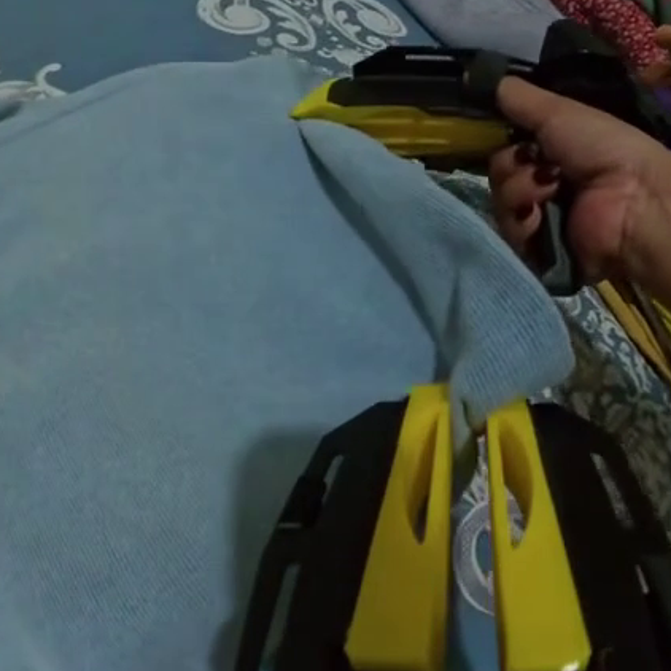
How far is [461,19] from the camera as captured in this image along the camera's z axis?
51.6 cm

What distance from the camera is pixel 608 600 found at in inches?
2.12

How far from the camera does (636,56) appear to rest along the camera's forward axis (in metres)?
0.66

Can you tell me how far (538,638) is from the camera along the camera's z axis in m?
0.05
